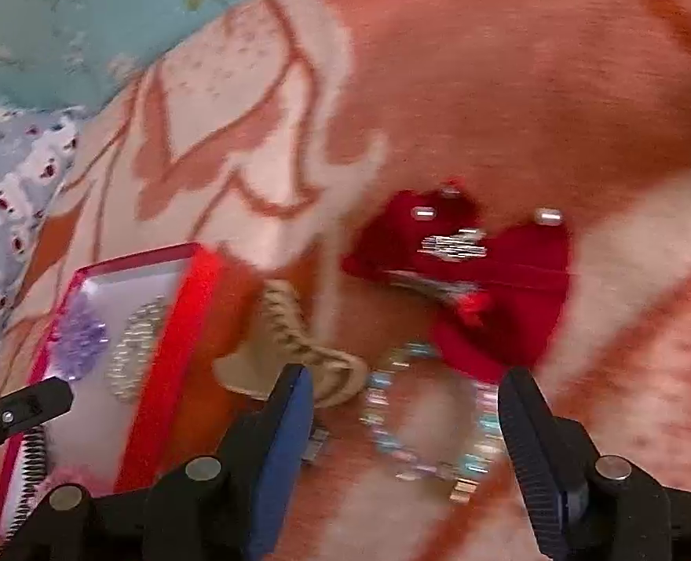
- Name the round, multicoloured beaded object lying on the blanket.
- A beaded bracelet
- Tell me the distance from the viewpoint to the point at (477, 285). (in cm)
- Approx. 18.7cm.
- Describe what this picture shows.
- A gripper is over a patterned orange and cream blanket with a beaded bracelet, a beige hair clip, a dark red bow-like accessory and an open red-edged box of small accessories.
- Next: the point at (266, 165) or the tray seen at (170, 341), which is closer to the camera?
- The tray seen at (170, 341).
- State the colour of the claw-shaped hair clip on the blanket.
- The hair clip is beige.
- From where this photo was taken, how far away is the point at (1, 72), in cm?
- Approx. 61.9cm.
